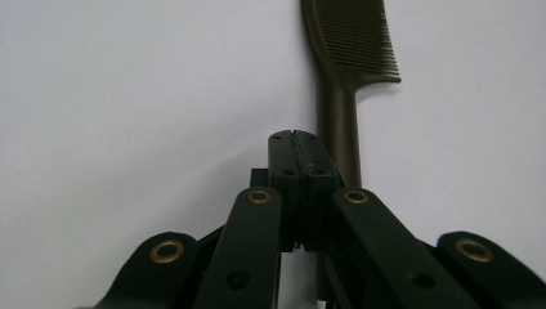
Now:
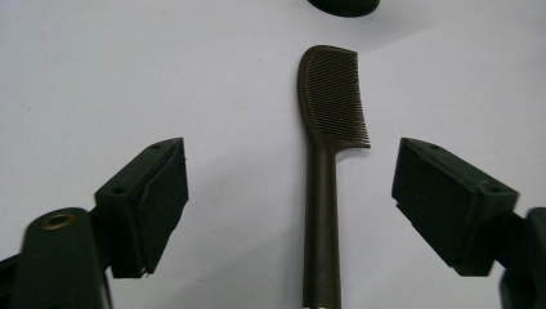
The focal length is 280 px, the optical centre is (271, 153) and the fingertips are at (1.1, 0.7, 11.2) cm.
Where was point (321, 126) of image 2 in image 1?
[334, 55]
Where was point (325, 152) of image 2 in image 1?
[341, 89]
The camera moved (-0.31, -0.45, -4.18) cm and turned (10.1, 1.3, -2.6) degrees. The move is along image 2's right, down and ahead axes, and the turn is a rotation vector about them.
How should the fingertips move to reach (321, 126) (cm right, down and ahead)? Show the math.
Match in image 1: (334, 55)
Lens distortion: small, but there's too little parallax to triangulate reliably
Estimated depth ≈ 19.5 cm
Right of the camera = (x - centre x) * depth / focal length = (321 - 271) * 19.5 / 280 = 3.5 cm
Down from the camera = (y - centre y) * depth / focal length = (126 - 153) * 19.5 / 280 = -1.9 cm
From the fingertips = (right, down, depth) - fingertips = (3.5, -1.9, 19.5) - (1.1, 0.7, 11.2) = (2.4, -2.6, 8.3) cm
Would the fingertips close on that exact spot? no
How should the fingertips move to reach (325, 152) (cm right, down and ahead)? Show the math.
Match in image 1: (341, 89)
Lens distortion: small
With the camera's turn undone = (341, 89) rotated by (-10.1, -1.3, 2.6) degrees = (334, 143)
Parallax in x = 334 - 325 = 9 px, too small to triangulate
Estimated depth ≈ 18.0 cm
Right of the camera = (x - centre x) * depth / focal length = (325 - 271) * 18.0 / 280 = 3.5 cm
Down from the camera = (y - centre y) * depth / focal length = (152 - 153) * 18.0 / 280 = -0.1 cm
From the fingertips = (right, down, depth) - fingertips = (3.5, -0.1, 18.0) - (1.1, 0.7, 11.2) = (2.4, -0.8, 6.8) cm
Would the fingertips close on that exact spot? no
